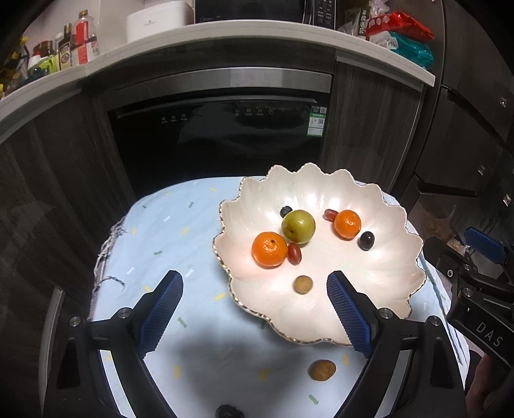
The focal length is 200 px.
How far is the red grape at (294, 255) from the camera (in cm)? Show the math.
True size: about 2.8 cm
Edges: (294, 243), (294, 264)
Apparent size = 264 - 243 = 21 px
Distance = focal length * true size / apparent size = 200 * 2.8 / 21 = 26.7 cm
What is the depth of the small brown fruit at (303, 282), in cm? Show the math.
True size: about 2.4 cm
Edges: (297, 293), (308, 276)
Apparent size = sqrt((308 - 297)^2 + (293 - 276)^2) = 20 px
Distance = focal length * true size / apparent size = 200 * 2.4 / 20 = 24.0 cm
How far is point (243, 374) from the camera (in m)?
0.17
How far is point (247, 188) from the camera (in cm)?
28.9
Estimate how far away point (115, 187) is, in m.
0.51
